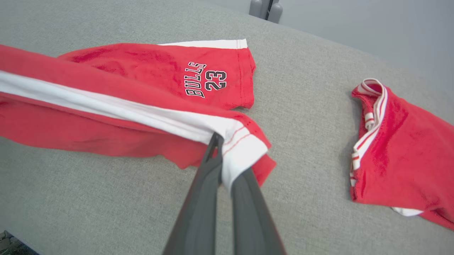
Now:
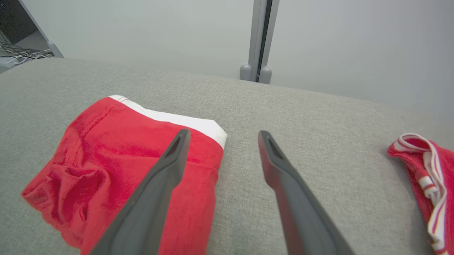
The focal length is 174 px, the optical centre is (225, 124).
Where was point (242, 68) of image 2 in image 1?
[252, 2]
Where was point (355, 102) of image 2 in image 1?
[346, 50]
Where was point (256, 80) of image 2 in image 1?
[266, 16]
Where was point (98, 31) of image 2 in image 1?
out of view
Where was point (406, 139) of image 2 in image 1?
[368, 84]
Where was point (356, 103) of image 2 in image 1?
[346, 51]
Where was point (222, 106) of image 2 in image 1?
[222, 37]
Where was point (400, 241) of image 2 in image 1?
[333, 152]
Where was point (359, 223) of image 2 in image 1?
[307, 136]
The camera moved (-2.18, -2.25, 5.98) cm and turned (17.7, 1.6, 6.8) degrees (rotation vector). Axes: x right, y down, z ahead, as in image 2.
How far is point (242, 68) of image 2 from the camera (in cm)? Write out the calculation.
Match in image 1: (252, 2)
Lens distortion: small
Without the rotation = (252, 2) rotated by (-17.7, -1.6, -6.8) degrees = (234, 68)
Parallax in x = 234 - 242 = -8 px, too small to triangulate
Estimated depth: about 59.5 cm
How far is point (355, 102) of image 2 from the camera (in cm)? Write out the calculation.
Match in image 1: (346, 50)
Lens distortion: small
Without the rotation = (346, 50) rotated by (-17.7, -1.6, -6.8) degrees = (323, 97)
Parallax in x = 323 - 355 = -32 px
Pixels from centre = 323 - 225 = 98 px
Depth = (focal length * move right - pixels from centre * move ahead) / parallax = (174 * (-2.18) - 98 * 5.98) / (-32) = (-379.32 - 586.04) / (-32) = -965.36 / (-32) = 30.2 cm
